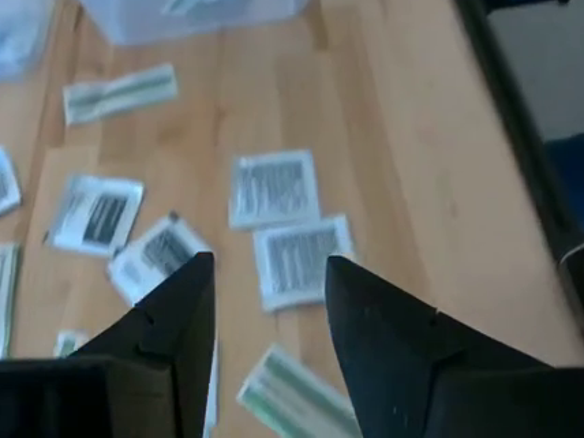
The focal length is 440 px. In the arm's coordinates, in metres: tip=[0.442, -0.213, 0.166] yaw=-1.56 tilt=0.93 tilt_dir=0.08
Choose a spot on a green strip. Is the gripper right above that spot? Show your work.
Green strip: pixel (274, 365)
Going straight down, the gripper lands at: (283, 382)
Gap right in the picture ≈ -0.004 m
Gap up in the picture ≈ 0.008 m
Picture right, in the arm's axes = (cos(yaw), sin(yaw)) = (cos(-1.56), sin(-1.56)) = (0.011, -1.000)
Picture up, in the arm's axes = (-sin(yaw), cos(yaw)) = (1.000, 0.011)
Move = gap right * picture right + gap up * picture up = -0.004 * (0.011, -1.000) + 0.008 * (1.000, 0.011) = (0.008, 0.004) m
Target = tip + move = (0.442, -0.213) + (0.008, 0.004) = (0.450, -0.209) m
Distance to move = sqrt(0.008^2 + 0.004^2) = 0.009 m
Lined up (within 0.02 m)? 0.009 < 0.02, so yes
